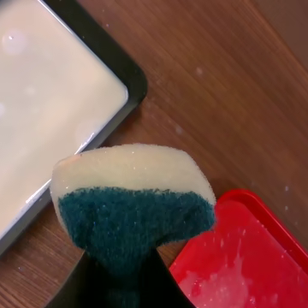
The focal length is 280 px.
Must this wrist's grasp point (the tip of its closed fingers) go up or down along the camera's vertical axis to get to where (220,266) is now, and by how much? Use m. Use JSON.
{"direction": "down", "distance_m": 0.105}

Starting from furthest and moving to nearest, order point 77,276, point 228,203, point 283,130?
1. point 283,130
2. point 228,203
3. point 77,276

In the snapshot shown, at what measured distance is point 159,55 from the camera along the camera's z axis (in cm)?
35.5

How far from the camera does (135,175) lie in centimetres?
7.8

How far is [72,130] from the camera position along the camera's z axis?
289 mm

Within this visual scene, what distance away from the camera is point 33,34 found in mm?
283

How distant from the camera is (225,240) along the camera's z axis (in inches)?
14.15

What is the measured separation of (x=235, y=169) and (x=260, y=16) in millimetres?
243

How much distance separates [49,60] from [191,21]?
20.4 cm

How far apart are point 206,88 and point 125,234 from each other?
1.090 ft

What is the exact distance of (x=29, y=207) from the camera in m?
0.260

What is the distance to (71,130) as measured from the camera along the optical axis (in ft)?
0.945

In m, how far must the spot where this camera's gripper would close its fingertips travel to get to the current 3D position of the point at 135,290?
0.016

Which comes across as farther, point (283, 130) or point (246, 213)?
point (283, 130)

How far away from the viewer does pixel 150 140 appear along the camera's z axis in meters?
0.334

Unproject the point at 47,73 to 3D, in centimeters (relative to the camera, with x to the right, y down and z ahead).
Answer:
(-11.3, -8.5, 28.5)

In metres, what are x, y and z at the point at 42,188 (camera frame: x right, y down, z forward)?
(-0.112, 0.035, 0.268)

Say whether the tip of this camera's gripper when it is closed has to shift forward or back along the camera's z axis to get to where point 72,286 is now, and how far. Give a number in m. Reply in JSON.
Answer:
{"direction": "back", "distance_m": 0.033}

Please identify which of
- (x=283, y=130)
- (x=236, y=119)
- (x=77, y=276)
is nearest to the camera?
(x=77, y=276)

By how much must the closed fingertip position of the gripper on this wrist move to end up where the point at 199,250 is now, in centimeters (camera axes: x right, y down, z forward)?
(6.6, 8.2, 24.7)

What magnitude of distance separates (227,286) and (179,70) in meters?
0.278

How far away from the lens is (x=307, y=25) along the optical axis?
487 mm

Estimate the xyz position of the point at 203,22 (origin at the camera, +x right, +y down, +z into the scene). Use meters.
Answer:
(0.067, -0.181, 0.393)

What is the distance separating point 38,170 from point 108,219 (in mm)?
219

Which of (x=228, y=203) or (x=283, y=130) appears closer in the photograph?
(x=228, y=203)

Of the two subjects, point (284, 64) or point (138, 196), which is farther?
point (284, 64)

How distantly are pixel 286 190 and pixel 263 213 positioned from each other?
2.62 inches
